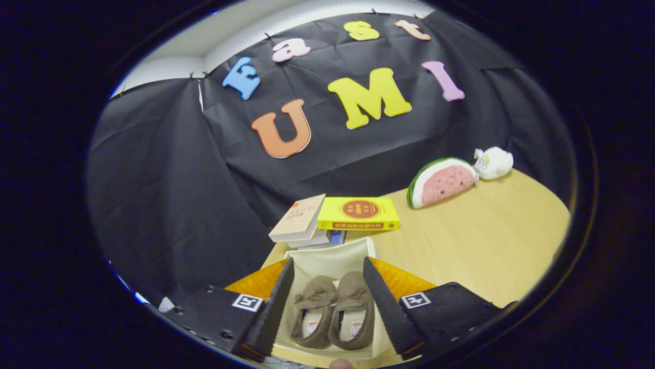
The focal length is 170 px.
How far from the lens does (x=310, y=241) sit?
20.54 inches

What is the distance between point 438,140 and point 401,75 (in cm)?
46.2

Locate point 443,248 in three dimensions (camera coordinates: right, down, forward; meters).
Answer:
(0.296, 0.189, 0.336)

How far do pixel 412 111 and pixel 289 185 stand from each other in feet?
2.73

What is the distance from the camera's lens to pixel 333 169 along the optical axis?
2.857 feet

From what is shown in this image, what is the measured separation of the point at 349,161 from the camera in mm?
842

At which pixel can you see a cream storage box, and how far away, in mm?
(327, 259), 323 mm

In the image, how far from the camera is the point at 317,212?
62.8 cm

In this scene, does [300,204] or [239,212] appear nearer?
[300,204]

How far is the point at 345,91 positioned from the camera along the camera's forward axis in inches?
27.73

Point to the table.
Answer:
(476,241)

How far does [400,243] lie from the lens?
437mm

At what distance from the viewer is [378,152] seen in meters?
0.81

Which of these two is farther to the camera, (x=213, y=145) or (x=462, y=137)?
(x=213, y=145)

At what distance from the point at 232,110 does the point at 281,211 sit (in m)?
0.84

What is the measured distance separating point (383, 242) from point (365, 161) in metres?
0.50

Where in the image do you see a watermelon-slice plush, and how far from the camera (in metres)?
(442, 182), 0.505 metres

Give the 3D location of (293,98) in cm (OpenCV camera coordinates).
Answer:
(-21.1, -54.6, 75.1)

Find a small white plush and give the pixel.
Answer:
(494,162)

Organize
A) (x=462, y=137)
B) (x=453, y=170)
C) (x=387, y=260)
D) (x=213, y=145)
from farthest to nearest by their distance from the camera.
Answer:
1. (x=213, y=145)
2. (x=462, y=137)
3. (x=453, y=170)
4. (x=387, y=260)

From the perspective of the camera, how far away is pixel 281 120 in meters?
0.81
